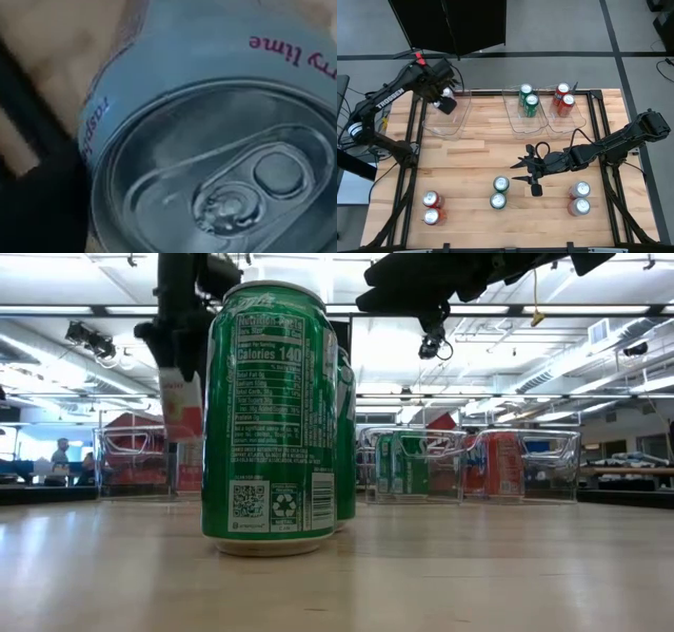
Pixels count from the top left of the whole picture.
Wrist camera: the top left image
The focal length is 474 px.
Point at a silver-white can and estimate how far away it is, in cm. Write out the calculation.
Position in the image: (234, 160)
Edges: (108, 252), (329, 35)
Apparent span = √((329 − 108)² + (252 − 35)²) = 310 px
Physical span ≈ 5.9 cm
Depth = focal length × physical span ÷ apparent span = 474 × 5.9 ÷ 310 = 9.0 cm
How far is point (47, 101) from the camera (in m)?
0.338
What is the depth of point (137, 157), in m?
0.085
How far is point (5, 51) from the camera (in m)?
0.334
